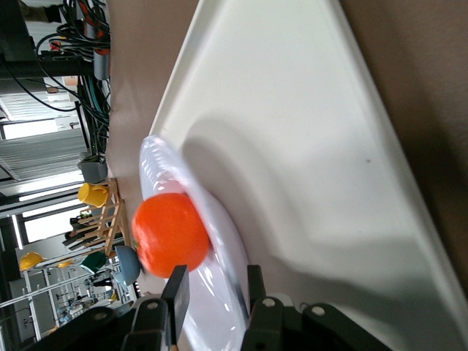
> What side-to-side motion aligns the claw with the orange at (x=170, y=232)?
Left 3 cm
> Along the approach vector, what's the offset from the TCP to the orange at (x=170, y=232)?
3 cm
